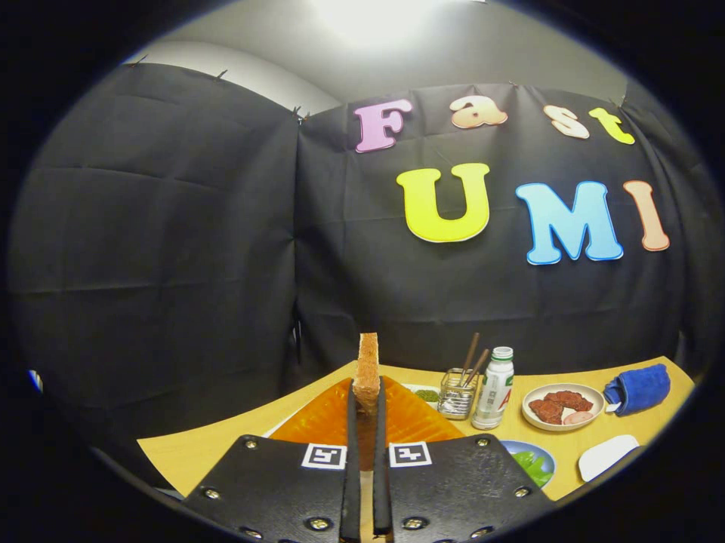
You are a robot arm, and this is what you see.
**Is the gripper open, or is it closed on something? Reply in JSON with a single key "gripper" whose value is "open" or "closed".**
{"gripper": "closed"}

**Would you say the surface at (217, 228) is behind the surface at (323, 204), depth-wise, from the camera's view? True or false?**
false

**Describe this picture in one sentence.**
A black gripper holds a piece of what looks like bread above a light wooden table set with plates of food, a bottle and a blue cloth, in front of a black curtain with colourful letters on it.

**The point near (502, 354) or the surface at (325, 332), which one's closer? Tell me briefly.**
The point near (502, 354), by the look of it.

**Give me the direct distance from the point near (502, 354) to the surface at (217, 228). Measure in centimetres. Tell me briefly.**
I get 84.8 centimetres.

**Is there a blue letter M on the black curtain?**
Yes, there is a blue letter M on the curtain.

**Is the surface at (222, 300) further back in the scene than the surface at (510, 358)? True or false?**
true

